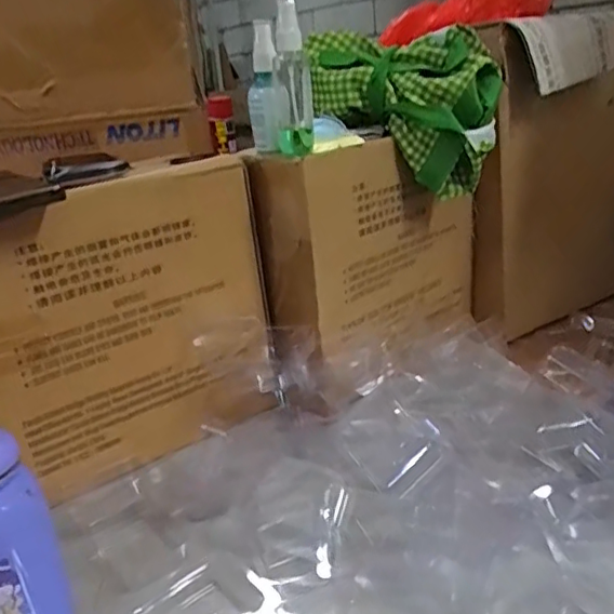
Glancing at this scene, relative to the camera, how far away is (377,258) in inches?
26.78

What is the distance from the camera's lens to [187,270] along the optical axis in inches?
24.02

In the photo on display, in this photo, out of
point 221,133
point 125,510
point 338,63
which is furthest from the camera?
point 221,133

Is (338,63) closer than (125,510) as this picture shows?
No

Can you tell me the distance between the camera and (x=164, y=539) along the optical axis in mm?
525

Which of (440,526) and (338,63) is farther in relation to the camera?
(338,63)

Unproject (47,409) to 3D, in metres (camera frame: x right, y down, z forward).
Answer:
(-0.228, 0.090, 0.553)

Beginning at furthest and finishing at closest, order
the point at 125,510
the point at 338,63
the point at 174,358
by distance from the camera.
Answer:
the point at 338,63 → the point at 174,358 → the point at 125,510

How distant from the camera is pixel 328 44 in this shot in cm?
69.5

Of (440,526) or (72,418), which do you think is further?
(72,418)

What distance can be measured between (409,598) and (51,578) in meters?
0.246

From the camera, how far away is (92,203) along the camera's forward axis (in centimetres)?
51.5

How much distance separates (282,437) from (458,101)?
379mm

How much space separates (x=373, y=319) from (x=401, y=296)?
0.173ft

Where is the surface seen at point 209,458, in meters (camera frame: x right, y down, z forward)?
(-0.090, 0.140, 0.582)

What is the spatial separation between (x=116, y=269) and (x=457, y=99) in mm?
371

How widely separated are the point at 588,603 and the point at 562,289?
0.546 metres

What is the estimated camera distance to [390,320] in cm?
72.0

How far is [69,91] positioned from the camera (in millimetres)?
775

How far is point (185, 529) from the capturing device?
1.743 feet

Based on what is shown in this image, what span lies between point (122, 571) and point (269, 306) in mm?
283

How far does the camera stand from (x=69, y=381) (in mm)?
562

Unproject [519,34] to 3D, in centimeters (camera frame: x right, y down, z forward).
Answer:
(23.2, -29.8, 68.8)
